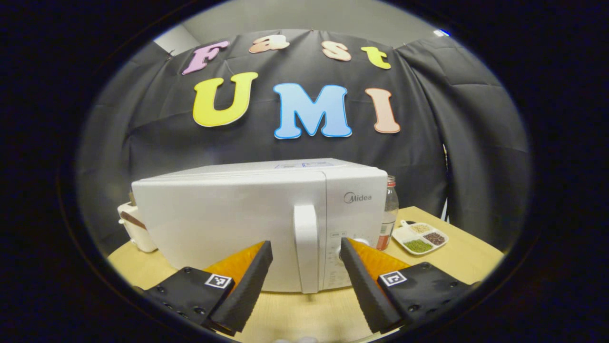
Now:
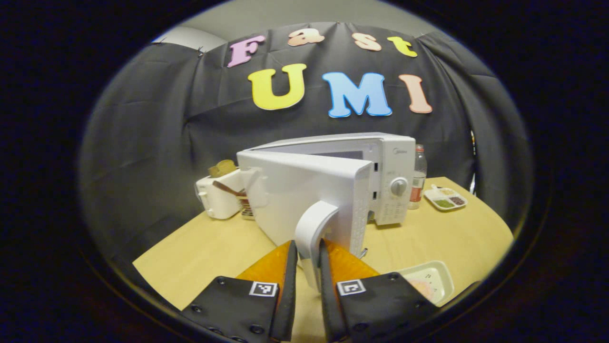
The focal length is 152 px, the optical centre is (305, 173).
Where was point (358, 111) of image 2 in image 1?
[311, 131]
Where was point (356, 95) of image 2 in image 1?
[310, 111]
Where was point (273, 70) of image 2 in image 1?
[221, 79]
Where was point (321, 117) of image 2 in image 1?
[266, 138]
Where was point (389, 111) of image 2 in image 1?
[348, 132]
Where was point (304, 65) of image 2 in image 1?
[256, 75]
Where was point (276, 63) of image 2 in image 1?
[228, 71]
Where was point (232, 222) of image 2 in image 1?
[155, 257]
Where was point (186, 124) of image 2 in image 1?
[129, 136]
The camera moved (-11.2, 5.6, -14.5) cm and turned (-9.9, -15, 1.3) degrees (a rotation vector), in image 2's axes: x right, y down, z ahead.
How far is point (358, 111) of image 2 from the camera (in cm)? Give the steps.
Same point in image 1: (311, 131)
Lens distortion: too large to triangulate
Depth ≈ 73.6 cm
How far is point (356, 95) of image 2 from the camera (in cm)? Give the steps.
Same point in image 1: (310, 111)
Lens distortion: too large to triangulate
Depth ≈ 71.1 cm
